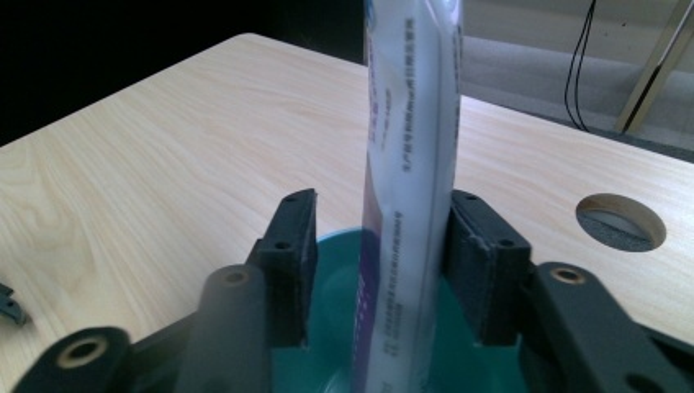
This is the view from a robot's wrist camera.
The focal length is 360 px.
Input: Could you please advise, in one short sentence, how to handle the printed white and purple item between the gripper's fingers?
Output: Please hold it gently so that it is not squeezed or crushed.
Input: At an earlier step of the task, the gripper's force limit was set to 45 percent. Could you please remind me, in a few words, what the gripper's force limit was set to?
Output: 45 percent
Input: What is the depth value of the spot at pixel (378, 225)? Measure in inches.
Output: 3.2 inches.
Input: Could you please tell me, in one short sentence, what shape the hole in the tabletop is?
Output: The hole in the tabletop is round.
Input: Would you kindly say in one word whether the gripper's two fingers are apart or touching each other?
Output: Apart
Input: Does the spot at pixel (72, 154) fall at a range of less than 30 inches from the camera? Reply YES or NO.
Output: YES.
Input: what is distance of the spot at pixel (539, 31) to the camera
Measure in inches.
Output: 46.5 inches.
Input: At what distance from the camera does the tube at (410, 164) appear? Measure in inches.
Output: 3.0 inches.
